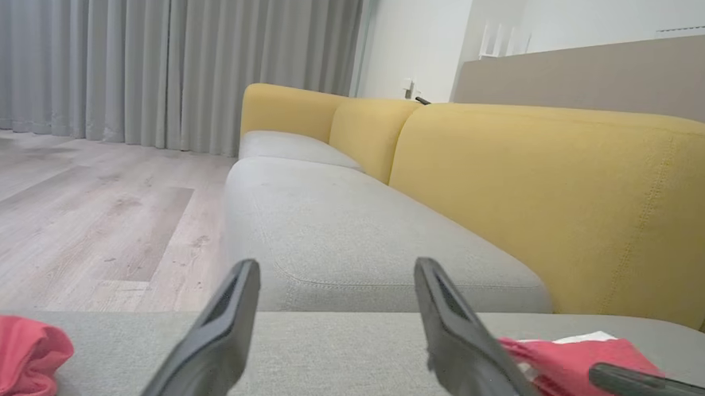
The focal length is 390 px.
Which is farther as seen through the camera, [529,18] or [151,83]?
[151,83]

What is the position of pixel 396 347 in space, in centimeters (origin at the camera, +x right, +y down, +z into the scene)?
(4.1, 14.0, 35.4)

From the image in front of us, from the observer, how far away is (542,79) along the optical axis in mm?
1392

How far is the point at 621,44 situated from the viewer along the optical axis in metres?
1.122

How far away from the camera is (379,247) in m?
0.698

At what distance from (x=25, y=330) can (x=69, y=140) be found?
137.98 inches

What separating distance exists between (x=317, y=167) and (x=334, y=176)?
13.4 cm

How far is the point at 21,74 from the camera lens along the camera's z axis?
295.5 centimetres

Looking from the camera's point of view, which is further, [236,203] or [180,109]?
[180,109]

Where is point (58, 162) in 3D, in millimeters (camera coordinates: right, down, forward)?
(-1788, -221, 2287)

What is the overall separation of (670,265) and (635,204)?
0.448 feet

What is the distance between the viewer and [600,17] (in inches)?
59.51

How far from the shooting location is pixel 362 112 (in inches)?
86.62

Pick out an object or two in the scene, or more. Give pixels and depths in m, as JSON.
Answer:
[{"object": "yellow backrest", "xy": [565, 199], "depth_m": 0.819}]

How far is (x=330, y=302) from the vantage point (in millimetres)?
579

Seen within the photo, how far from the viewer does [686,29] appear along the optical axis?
1.173 m

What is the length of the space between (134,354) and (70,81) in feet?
11.936

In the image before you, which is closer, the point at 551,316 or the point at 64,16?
the point at 551,316
